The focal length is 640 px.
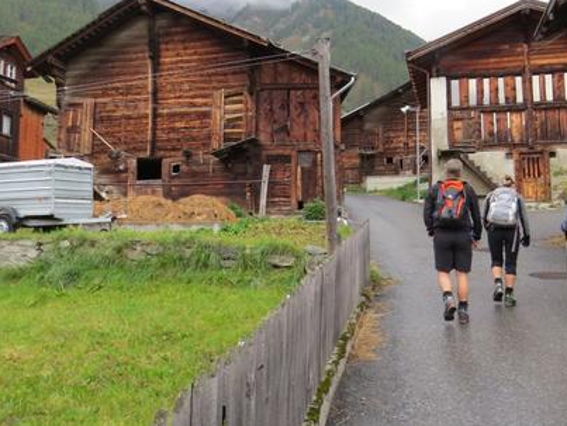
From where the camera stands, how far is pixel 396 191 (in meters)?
43.0

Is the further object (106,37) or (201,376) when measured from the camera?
(106,37)

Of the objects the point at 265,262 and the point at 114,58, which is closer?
the point at 265,262

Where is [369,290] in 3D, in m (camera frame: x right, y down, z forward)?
(1.40, 1.27, 10.81)

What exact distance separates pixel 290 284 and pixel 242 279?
3.06ft

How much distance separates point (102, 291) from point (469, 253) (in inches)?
274

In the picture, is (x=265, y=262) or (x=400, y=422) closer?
(x=400, y=422)

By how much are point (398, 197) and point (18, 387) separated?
34728mm

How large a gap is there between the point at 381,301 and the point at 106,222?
402 inches

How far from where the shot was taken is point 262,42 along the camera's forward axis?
77.0ft

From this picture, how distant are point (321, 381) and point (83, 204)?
1460 centimetres

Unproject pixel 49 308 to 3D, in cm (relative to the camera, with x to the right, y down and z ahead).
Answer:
(-402, 165, 1077)

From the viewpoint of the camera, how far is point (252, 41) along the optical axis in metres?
23.6

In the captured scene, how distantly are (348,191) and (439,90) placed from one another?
818 inches

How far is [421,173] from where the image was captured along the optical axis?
4549 cm

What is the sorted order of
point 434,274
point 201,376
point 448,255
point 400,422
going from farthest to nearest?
point 434,274 → point 448,255 → point 400,422 → point 201,376

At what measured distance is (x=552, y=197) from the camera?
26686mm

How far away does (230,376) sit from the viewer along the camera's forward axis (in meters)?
2.85

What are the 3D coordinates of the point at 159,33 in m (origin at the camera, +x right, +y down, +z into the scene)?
(-5.02, -7.31, 25.13)

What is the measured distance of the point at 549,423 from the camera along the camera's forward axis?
509 cm

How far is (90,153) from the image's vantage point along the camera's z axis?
25.2 m

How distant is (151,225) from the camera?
18.9 m

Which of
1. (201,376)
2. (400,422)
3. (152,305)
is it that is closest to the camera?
(201,376)
